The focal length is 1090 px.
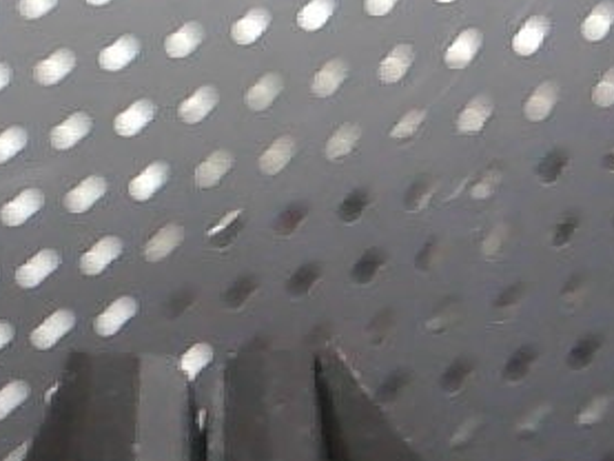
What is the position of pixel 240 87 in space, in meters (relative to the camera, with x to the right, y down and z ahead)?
(-0.016, -0.035, 0.262)

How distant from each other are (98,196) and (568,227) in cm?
11.6

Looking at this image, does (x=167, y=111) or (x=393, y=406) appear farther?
(x=393, y=406)

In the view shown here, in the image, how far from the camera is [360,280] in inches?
10.87

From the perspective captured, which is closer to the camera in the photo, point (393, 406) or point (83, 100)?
point (83, 100)

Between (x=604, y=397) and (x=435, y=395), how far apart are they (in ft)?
0.138

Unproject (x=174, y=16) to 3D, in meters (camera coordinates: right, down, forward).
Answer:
(-0.032, -0.051, 0.257)

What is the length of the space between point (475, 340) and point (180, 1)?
11.2 centimetres

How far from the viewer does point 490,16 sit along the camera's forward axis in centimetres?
26.3

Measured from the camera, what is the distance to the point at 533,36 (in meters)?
0.265

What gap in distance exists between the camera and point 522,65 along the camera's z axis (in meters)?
0.266

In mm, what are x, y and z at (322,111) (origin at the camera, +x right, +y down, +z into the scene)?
(4, -29, 265)

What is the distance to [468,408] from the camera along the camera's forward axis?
0.937 ft

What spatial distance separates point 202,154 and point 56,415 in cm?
17.0

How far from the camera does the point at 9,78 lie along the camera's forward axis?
0.258 meters

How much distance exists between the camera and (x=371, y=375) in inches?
11.08

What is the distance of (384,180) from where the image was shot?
0.271 meters

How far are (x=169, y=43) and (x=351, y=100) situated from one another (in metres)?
0.046

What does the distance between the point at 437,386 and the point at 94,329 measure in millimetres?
87

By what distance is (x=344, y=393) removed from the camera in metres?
0.103
